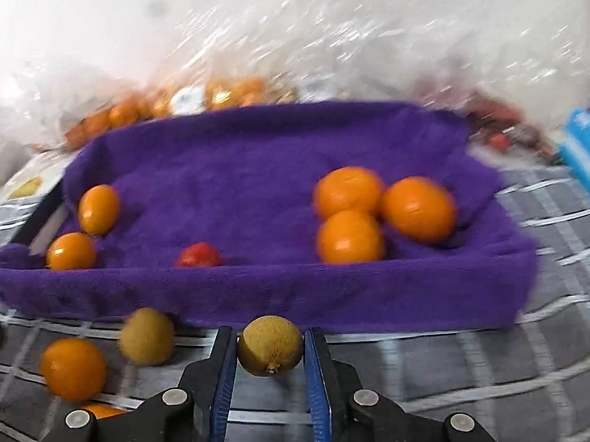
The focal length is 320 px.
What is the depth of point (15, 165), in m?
0.463
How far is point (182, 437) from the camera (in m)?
0.066
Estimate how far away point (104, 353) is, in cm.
15.2
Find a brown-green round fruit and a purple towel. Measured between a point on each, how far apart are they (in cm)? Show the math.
Brown-green round fruit: at (271, 345), depth ≈ 11.0 cm
Purple towel: at (264, 181), depth ≈ 23.8 cm
Difference across the image ≈ 8.8 cm
Depth difference = 23.8 − 11.0 = 12.8 cm
Total distance = √(difference across the image² + depth difference²) = √(8.8² + 12.8²) = 15.5 cm
